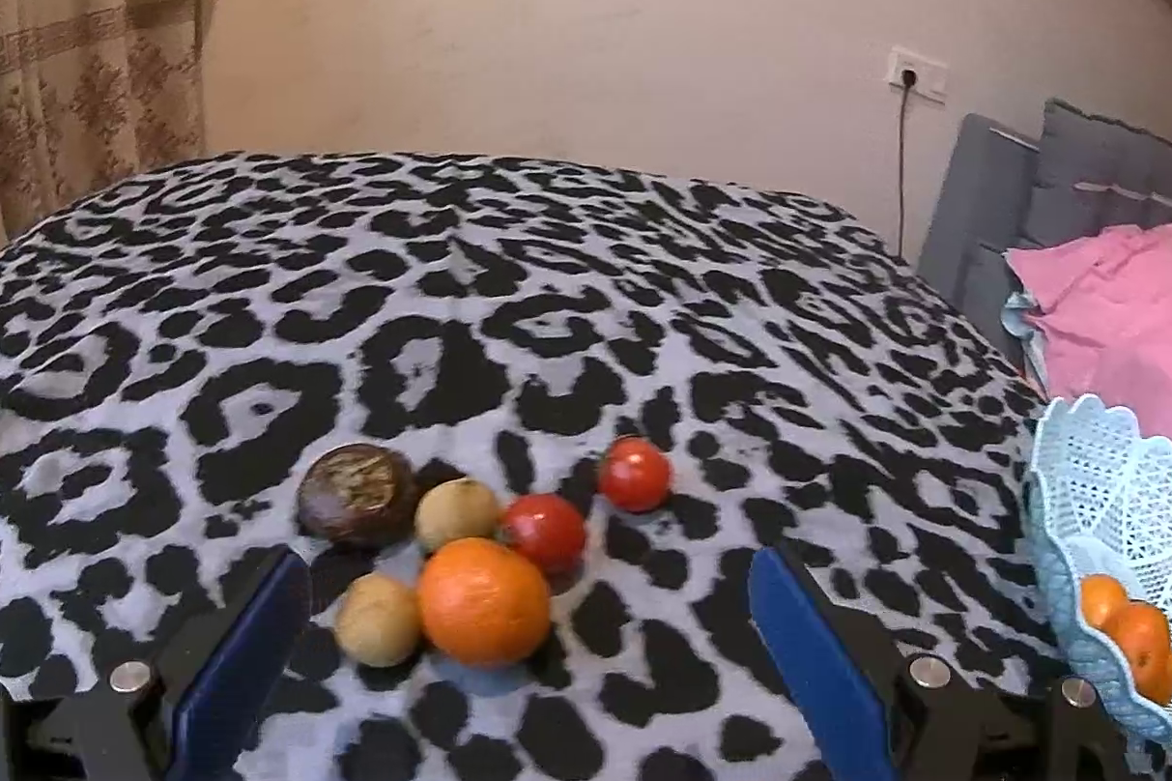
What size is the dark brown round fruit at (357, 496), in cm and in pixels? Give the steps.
True size ≈ 3.6 cm
Edge pixels: (347, 547), (368, 443)
Size in the image = √((368 - 347)² + (547 - 443)²) = 106 px
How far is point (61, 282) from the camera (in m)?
0.276
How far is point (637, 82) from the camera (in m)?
1.040
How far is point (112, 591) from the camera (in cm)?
15.6
